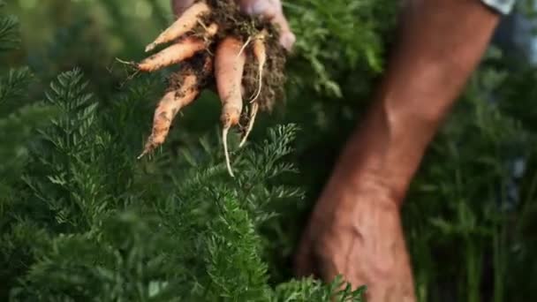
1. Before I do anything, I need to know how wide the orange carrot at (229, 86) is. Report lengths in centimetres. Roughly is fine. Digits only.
2
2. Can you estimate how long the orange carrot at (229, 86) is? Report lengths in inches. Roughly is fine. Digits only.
5
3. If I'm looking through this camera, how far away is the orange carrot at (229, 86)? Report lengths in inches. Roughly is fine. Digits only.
44
